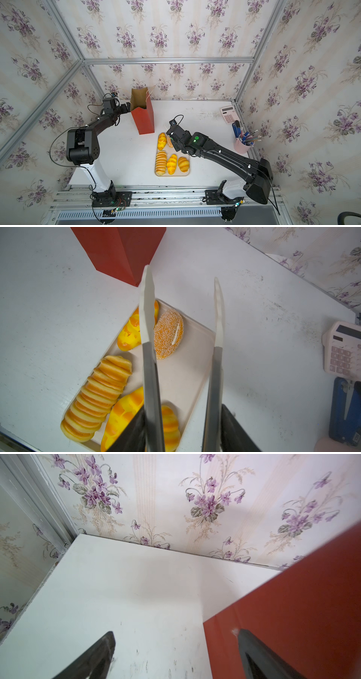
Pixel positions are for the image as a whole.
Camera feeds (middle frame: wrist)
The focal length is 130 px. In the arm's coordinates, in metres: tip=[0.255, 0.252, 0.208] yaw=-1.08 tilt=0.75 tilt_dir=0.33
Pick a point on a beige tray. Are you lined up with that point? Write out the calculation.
Beige tray: pixel (185, 374)
Spot straight below the gripper: (168, 388)
Gap right in the picture ≈ 0.040 m
Gap up in the picture ≈ 0.028 m
Picture right, in the arm's axes = (cos(yaw), sin(yaw)) = (cos(-1.08), sin(-1.08)) = (0.471, -0.882)
Picture up, in the arm's axes = (-sin(yaw), cos(yaw)) = (0.882, 0.471)
Move = gap right × picture right + gap up × picture up = 0.040 × (0.471, -0.882) + 0.028 × (0.882, 0.471) = (0.044, -0.022) m
Goal = tip + move = (0.255, 0.252) + (0.044, -0.022) = (0.299, 0.230) m
Distance to move = √(0.044² + (-0.022)²) = 0.049 m
Lined up (within 0.02 m)? 0.049 ≥ 0.02, so no
